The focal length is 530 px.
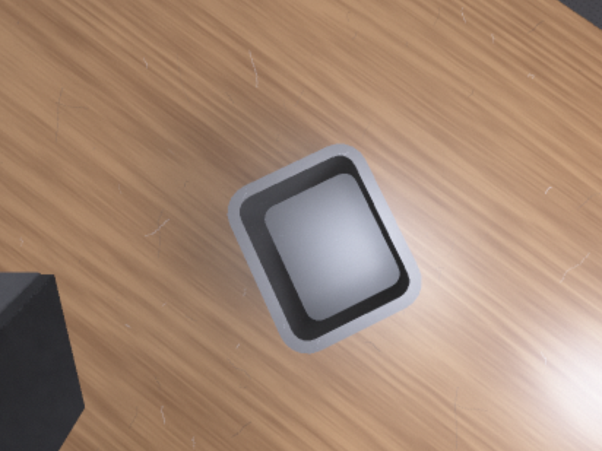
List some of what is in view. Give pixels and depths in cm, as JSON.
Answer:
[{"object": "bin", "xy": [323, 248], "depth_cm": 38.2}]

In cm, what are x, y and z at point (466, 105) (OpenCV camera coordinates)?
(12.4, -9.0, 37.6)

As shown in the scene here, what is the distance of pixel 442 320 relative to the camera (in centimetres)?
37.4

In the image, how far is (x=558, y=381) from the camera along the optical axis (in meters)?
0.363

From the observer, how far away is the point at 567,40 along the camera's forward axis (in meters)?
0.369

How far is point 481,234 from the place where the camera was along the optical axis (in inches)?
14.65

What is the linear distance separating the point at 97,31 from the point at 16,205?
0.142 m

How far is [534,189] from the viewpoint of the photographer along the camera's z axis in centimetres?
36.9

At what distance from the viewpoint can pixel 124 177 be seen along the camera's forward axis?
40.4cm

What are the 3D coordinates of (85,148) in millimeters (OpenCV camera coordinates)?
(-157, -59, 408)

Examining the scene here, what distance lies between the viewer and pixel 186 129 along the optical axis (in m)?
0.400

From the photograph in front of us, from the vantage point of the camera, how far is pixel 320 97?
15.32 inches
